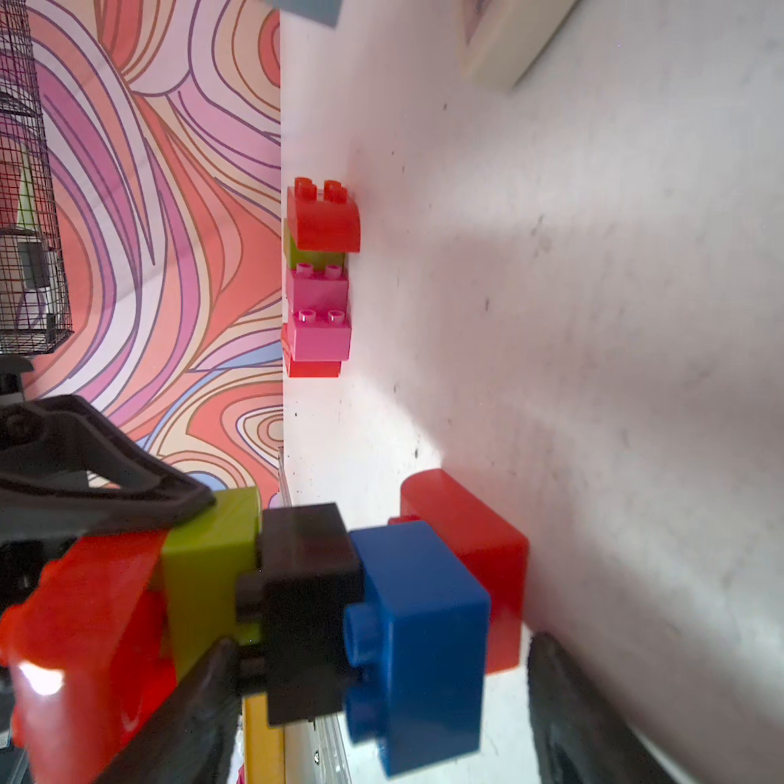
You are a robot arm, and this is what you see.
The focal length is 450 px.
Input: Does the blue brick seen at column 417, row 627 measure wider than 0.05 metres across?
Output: No
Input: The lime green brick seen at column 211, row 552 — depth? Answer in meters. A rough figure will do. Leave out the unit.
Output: 0.10
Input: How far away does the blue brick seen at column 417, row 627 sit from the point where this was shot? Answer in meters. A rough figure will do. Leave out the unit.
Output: 0.08
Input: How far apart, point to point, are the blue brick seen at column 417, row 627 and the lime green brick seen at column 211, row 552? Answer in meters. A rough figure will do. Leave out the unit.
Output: 0.05
